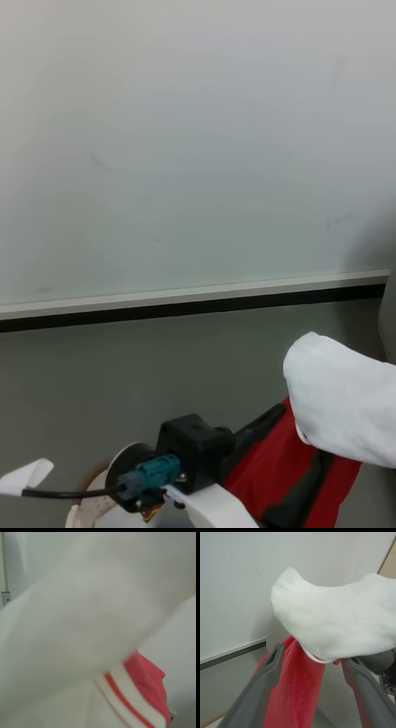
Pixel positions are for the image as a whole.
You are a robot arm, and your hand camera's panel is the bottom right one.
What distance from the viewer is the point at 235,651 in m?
0.711

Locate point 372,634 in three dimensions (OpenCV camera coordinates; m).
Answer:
(0.050, 0.003, 0.085)

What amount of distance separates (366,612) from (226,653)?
28.68 inches

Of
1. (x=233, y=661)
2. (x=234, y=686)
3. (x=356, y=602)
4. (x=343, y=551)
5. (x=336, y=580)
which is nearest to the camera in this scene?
(x=356, y=602)

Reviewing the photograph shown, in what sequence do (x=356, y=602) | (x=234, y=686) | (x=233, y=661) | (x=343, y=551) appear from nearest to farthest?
(x=356, y=602), (x=234, y=686), (x=233, y=661), (x=343, y=551)

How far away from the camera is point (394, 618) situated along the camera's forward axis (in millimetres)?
86

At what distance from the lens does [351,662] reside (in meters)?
0.082

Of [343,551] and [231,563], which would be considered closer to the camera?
[231,563]

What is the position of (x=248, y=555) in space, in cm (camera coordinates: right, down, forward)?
(-18.4, -27.8, 51.4)

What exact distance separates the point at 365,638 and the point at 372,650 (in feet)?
0.034

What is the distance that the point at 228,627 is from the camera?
61.9cm

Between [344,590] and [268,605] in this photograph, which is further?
[268,605]

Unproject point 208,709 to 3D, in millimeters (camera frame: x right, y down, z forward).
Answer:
(-351, 312, 520)

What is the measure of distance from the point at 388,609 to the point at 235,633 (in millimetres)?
679

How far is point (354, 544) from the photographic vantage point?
900 millimetres

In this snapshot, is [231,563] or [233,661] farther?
[233,661]

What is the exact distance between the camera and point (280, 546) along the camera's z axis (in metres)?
0.575

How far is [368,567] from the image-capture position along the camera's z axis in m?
1.242

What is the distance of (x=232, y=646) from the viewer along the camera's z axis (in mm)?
691

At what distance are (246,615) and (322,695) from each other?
0.486m

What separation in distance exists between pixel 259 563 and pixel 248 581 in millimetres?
87

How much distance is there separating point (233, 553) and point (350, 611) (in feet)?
1.745

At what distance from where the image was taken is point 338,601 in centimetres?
9.5
